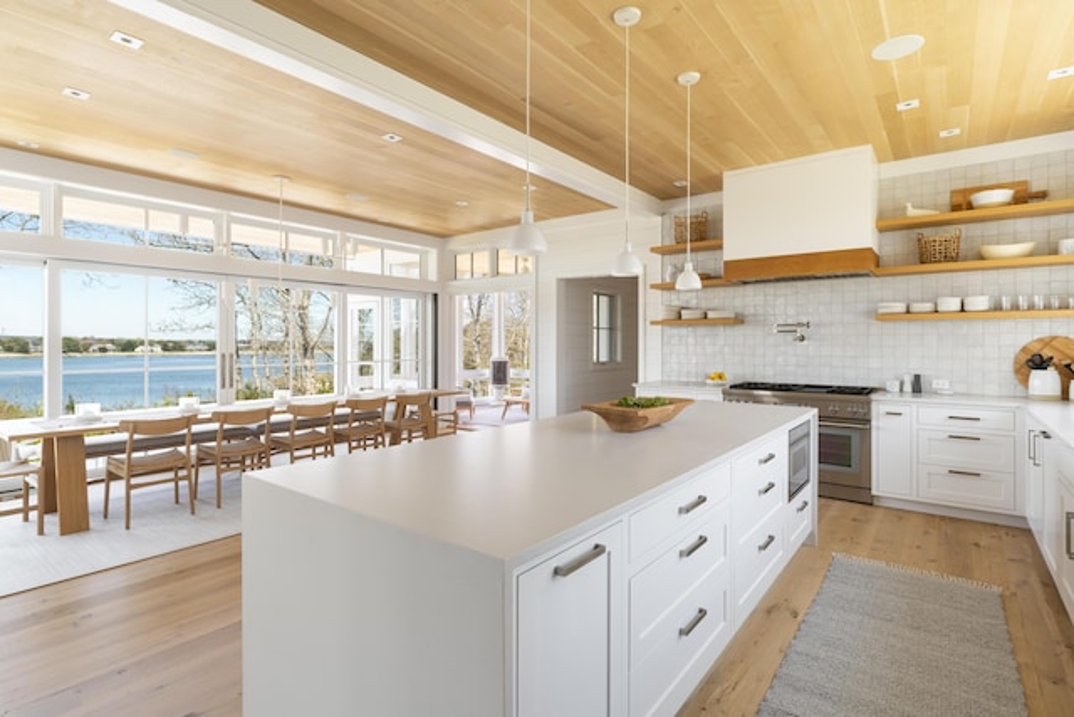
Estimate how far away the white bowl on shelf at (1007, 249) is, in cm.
390.2
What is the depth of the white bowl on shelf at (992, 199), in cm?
392.2
